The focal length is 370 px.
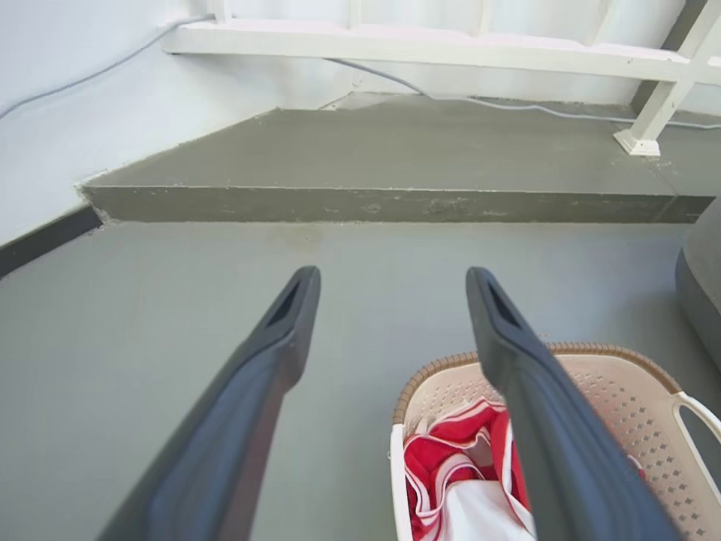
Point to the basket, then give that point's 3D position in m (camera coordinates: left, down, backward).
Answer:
(621,390), at (-0.267, 0.123, -0.357)

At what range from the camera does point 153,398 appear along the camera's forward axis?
450 millimetres

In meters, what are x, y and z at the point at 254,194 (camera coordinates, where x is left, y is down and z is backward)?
(0.167, -0.122, -0.585)

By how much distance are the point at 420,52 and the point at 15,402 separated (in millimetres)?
710

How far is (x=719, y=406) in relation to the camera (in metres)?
0.442

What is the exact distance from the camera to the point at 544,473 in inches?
2.27

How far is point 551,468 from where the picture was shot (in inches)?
2.20

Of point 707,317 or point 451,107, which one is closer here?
point 707,317

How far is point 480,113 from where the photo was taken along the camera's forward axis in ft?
2.486

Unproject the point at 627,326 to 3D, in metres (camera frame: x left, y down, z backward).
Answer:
(-0.399, 0.084, -0.521)

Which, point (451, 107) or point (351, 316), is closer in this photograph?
point (351, 316)

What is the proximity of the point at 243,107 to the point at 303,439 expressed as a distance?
0.581 m

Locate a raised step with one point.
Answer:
(381,203)

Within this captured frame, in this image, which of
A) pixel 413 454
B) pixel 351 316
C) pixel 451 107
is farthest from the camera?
pixel 451 107

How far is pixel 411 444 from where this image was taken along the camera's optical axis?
1.255ft

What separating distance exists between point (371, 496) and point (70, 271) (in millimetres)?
533

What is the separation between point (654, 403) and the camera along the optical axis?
0.337 metres

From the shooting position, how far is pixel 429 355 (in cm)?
49.0

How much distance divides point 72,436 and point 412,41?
0.675m
